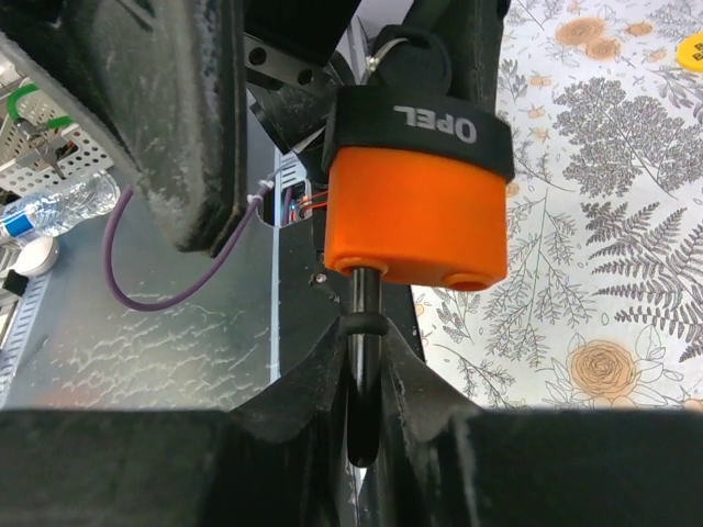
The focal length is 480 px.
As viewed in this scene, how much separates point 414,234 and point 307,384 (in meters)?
0.049

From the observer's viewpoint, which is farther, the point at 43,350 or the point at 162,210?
the point at 43,350

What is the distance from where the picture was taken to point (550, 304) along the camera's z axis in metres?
0.339

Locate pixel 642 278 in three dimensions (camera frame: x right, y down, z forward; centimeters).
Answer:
(20.3, 1.0, 32.3)

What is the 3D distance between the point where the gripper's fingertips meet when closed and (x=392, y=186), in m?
0.048

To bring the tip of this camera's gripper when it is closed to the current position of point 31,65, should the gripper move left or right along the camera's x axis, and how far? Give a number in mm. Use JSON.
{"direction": "left", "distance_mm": 66}

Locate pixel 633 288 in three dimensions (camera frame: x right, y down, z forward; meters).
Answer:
(0.196, 0.017, 0.322)

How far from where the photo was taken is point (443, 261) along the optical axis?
0.392ft

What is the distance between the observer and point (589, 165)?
39.0 centimetres

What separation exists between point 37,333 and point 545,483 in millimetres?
662

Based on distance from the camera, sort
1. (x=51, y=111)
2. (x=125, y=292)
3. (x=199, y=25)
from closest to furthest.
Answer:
1. (x=199, y=25)
2. (x=125, y=292)
3. (x=51, y=111)

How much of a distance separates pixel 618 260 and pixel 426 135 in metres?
0.278

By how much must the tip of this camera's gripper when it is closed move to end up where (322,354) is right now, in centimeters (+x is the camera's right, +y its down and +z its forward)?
(-1.0, 0.1, -4.0)

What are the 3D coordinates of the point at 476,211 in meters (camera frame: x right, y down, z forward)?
(0.033, -0.014, 0.124)

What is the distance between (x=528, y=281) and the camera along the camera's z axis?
356 mm

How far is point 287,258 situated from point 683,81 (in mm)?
386

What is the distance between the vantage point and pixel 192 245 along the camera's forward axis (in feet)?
0.249

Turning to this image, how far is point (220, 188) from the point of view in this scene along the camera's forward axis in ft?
0.235

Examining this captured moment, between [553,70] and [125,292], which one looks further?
[125,292]

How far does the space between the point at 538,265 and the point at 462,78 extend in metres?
0.253

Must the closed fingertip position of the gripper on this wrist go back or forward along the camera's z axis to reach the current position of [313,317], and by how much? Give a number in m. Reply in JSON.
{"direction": "forward", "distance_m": 0.266}

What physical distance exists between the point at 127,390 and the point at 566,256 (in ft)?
1.345

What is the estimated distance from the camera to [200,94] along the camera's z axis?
0.071 meters

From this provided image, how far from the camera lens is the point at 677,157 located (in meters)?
0.362

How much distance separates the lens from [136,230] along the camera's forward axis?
0.601 m

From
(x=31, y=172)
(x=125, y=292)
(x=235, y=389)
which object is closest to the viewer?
(x=235, y=389)

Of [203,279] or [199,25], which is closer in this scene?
[199,25]
